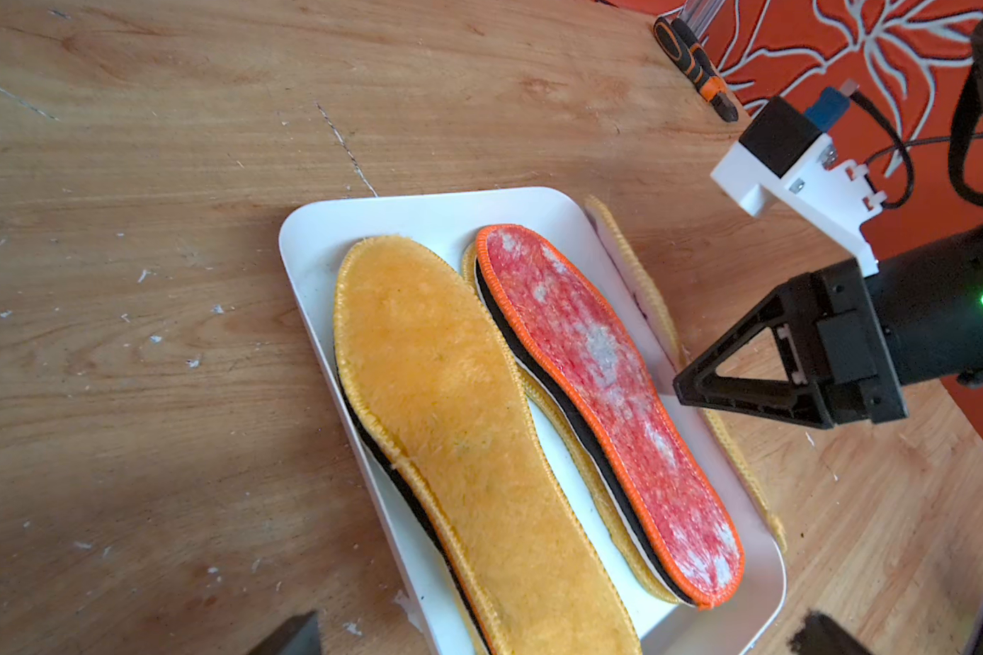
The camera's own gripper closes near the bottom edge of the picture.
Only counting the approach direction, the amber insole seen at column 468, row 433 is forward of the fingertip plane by 11.6 cm.
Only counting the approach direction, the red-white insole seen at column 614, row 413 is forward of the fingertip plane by 16.7 cm.
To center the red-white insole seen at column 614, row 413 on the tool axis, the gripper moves 3.6 cm to the right and 5.6 cm down.
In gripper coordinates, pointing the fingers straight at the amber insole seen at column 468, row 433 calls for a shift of 3.7 cm to the left and 3.3 cm down.
